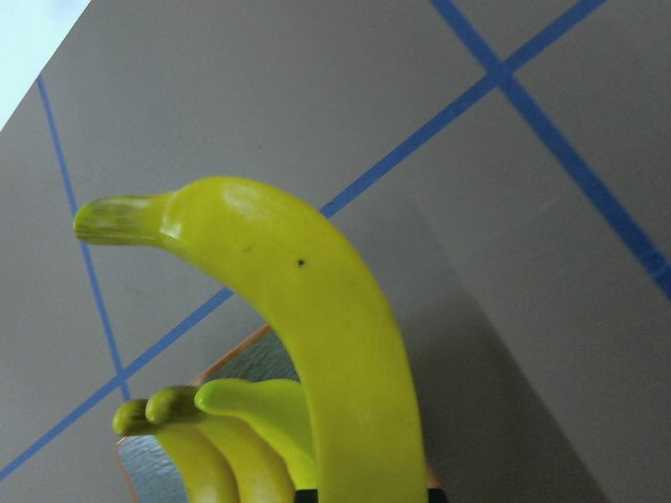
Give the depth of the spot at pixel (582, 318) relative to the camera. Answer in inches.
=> Approximately 10 in.
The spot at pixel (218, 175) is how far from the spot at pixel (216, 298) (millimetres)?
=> Roughly 101 mm.
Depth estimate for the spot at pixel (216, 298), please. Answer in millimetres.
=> It's about 390 mm away.
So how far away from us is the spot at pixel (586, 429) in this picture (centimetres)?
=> The depth is 24 cm.
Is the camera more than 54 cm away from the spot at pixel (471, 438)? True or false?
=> false
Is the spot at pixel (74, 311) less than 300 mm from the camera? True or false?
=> false
